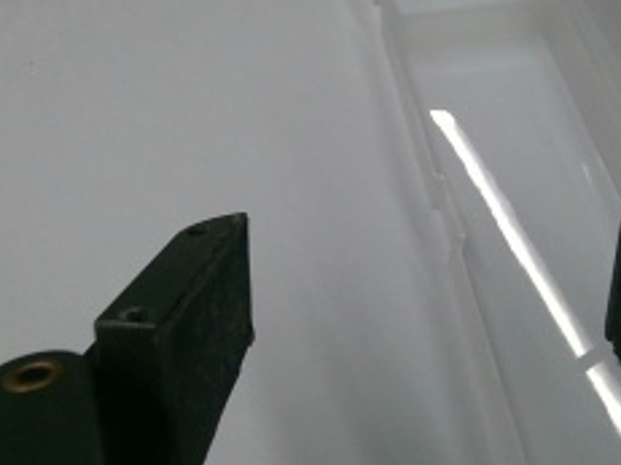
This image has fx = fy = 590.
- farther from lens, the point at (555, 181) or the point at (17, 95): point at (17, 95)
- the point at (447, 291) camera depth (mm): 190
- sensor-to-point at (181, 278) distance (mm): 80
- farther item, the point at (318, 151) vs the point at (490, 313): point at (318, 151)
- the point at (539, 181) depth (mm): 205
- real distance the point at (447, 291) to the point at (17, 95) (mm): 184
